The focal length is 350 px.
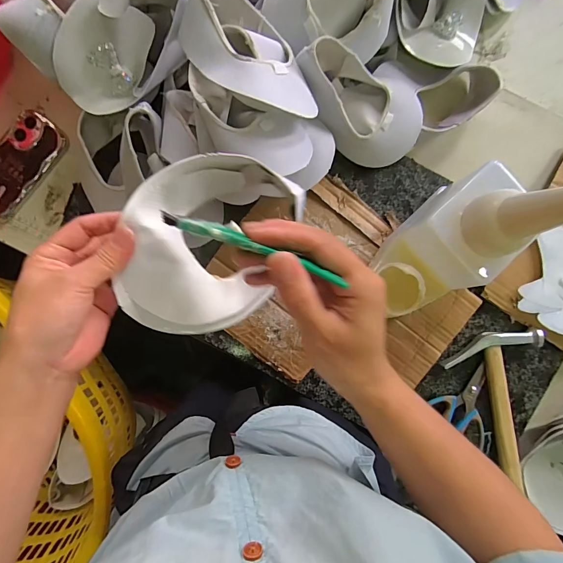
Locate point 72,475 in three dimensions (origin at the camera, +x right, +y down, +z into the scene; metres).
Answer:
(-0.426, 0.397, 0.690)

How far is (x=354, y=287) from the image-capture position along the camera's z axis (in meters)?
0.218

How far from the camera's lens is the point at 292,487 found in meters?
0.250

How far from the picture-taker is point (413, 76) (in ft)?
1.695

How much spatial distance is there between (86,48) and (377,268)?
1.416 ft

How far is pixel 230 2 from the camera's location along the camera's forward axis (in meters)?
0.411

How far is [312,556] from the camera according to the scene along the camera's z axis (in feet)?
0.675

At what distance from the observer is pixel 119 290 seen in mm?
279

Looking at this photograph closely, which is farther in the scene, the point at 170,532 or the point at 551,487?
the point at 551,487

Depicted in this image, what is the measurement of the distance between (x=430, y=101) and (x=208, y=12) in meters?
0.355

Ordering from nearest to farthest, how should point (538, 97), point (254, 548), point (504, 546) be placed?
1. point (254, 548)
2. point (504, 546)
3. point (538, 97)

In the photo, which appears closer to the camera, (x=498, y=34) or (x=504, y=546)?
(x=504, y=546)

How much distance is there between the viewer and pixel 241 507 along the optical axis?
23.8 centimetres

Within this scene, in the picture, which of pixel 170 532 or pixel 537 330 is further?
pixel 537 330

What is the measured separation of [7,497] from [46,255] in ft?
0.564

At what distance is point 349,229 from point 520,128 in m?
0.311

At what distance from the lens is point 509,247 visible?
356 mm

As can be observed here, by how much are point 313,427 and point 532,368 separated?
36.1 cm

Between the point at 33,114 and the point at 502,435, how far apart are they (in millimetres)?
829

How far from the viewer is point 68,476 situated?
0.688 m

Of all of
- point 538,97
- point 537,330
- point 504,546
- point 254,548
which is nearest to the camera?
point 254,548

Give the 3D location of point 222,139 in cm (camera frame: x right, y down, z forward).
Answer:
(-6.7, -15.9, 40.2)

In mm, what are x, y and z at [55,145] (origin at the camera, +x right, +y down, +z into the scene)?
(-341, -204, 534)
